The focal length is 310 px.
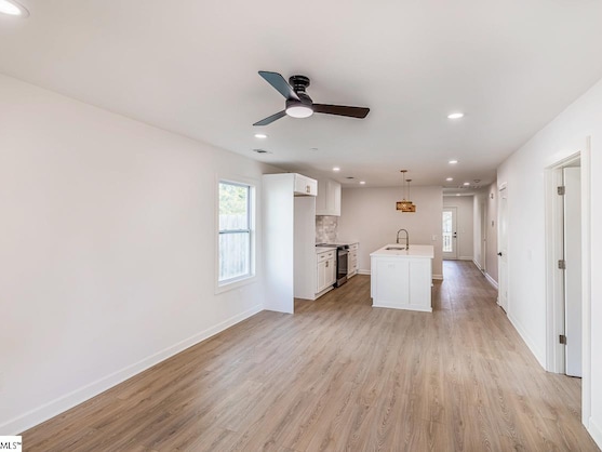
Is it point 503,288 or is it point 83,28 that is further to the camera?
point 503,288

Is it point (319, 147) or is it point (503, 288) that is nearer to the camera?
point (319, 147)

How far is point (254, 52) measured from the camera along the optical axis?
5.89 ft

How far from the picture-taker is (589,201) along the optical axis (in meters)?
2.11

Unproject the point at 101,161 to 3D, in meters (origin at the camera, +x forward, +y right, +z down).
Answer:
(2.81, -1.74, -0.56)

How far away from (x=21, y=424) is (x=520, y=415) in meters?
3.66

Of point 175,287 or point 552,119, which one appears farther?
point 175,287

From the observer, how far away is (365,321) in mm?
4647

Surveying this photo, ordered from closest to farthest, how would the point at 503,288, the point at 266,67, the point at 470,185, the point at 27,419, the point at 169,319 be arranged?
the point at 266,67, the point at 27,419, the point at 169,319, the point at 503,288, the point at 470,185

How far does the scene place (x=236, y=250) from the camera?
15.7ft

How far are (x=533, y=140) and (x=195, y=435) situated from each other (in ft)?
14.3

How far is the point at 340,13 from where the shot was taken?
4.70ft

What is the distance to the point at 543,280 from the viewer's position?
3050 millimetres

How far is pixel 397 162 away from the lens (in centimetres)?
496

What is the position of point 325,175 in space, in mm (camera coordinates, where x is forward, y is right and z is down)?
(6631, 553, -1084)

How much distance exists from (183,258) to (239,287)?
3.99 feet

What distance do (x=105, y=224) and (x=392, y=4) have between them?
279 centimetres

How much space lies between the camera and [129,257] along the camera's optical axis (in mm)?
3079

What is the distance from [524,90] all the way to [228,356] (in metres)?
3.71

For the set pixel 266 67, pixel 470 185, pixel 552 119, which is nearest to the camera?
pixel 266 67

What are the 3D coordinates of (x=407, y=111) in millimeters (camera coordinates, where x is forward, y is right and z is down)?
(2678, 951, -1008)

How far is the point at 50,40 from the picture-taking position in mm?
1756

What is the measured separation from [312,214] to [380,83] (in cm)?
381
